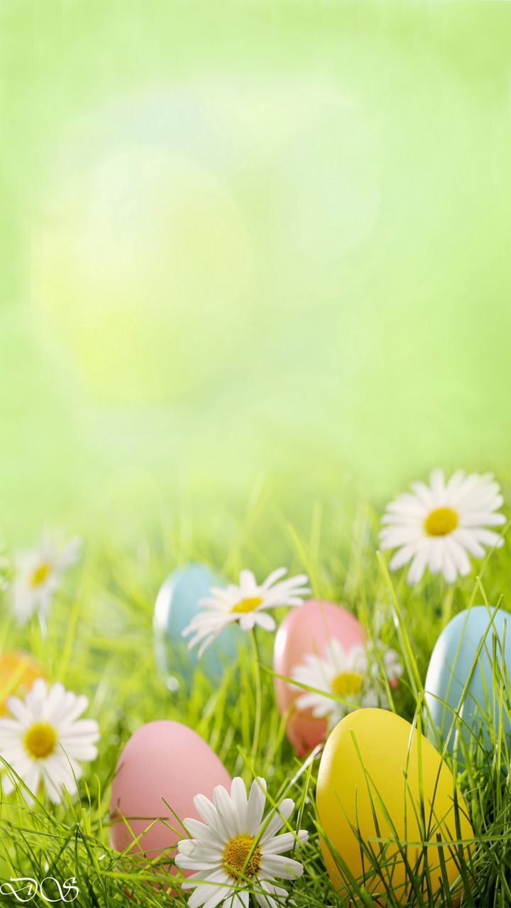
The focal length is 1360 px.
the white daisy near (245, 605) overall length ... 1.8 in.
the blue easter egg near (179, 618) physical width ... 1.9 in.
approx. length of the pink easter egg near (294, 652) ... 2.3 in.
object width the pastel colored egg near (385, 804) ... 1.7 in.
